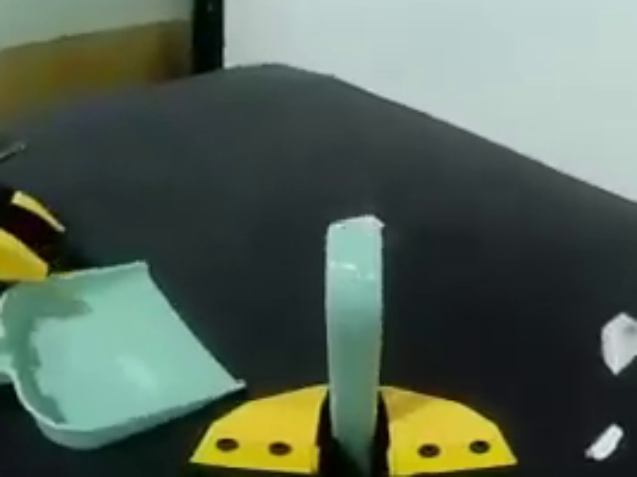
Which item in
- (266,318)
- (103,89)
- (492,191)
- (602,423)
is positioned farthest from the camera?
(103,89)

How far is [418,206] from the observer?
0.483 m

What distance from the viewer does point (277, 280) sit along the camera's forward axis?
37.9 centimetres

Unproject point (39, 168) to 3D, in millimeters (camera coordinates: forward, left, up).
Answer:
(497, 312, 66)

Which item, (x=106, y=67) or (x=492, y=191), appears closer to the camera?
(x=492, y=191)

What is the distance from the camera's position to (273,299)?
363 mm

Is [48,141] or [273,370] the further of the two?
[48,141]

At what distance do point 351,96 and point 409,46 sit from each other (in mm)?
119

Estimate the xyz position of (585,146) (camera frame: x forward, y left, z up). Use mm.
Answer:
(538, -321, 102)

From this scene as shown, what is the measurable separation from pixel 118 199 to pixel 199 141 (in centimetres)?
15.2

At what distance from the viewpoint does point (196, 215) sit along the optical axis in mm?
447

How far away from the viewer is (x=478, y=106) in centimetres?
63.3

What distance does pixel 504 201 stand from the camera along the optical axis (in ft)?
1.620

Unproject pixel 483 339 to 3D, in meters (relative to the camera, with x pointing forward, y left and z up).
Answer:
(0.331, -0.111, -0.073)

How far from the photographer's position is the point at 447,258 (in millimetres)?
410

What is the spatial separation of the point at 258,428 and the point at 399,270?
313 millimetres

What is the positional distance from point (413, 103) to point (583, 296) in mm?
435

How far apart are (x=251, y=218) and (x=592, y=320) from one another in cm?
30.0

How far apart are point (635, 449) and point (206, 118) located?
0.602 meters

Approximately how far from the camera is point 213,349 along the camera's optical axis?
31.8 centimetres

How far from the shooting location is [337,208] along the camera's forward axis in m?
0.473

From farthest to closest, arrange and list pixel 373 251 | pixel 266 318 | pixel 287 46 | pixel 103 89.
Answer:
pixel 103 89
pixel 287 46
pixel 266 318
pixel 373 251
